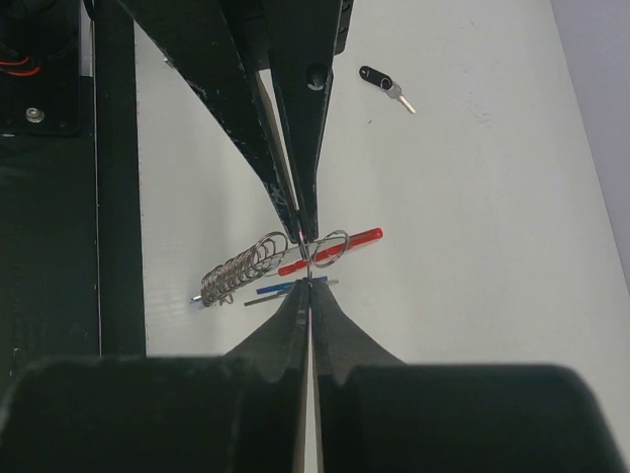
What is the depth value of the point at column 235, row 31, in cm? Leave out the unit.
10.8
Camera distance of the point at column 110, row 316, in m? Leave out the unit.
0.344
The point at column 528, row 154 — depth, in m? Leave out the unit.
0.602
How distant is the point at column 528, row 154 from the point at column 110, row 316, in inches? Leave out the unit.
23.7
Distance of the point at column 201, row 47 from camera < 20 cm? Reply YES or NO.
YES
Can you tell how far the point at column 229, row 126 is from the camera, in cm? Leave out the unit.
13.2
